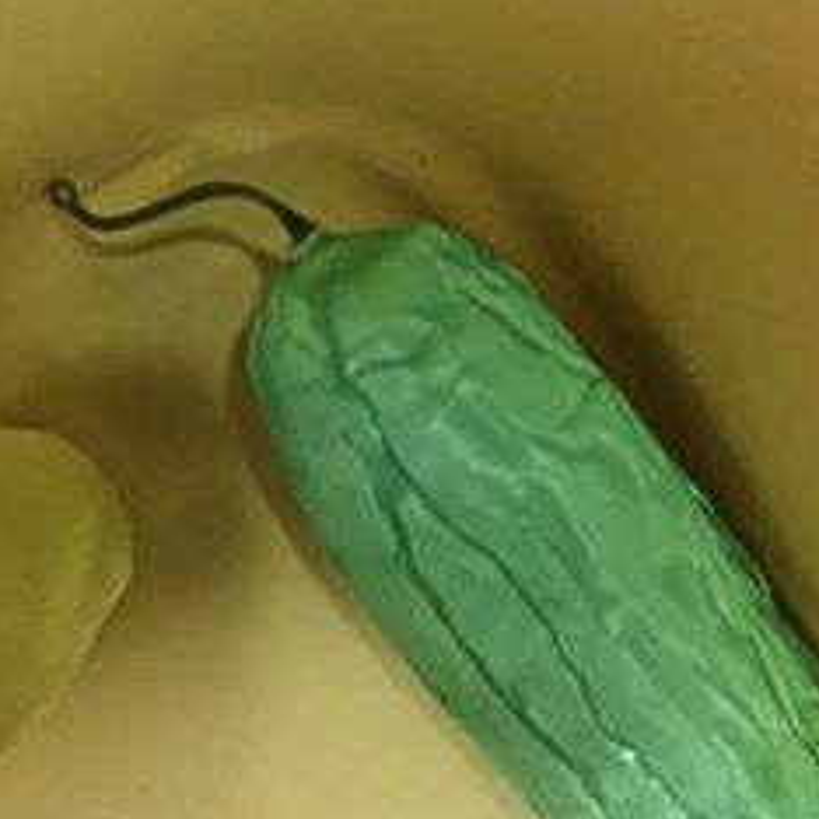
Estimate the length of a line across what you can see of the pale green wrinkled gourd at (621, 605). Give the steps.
Actual size ≈ 3.8 cm
Opposite edges: (468, 730), (723, 523)
Size in the image = √((723 - 468)² + (730 - 523)²) = 328 px
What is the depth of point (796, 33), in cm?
7.7
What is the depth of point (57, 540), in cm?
13.1
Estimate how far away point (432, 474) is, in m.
0.123
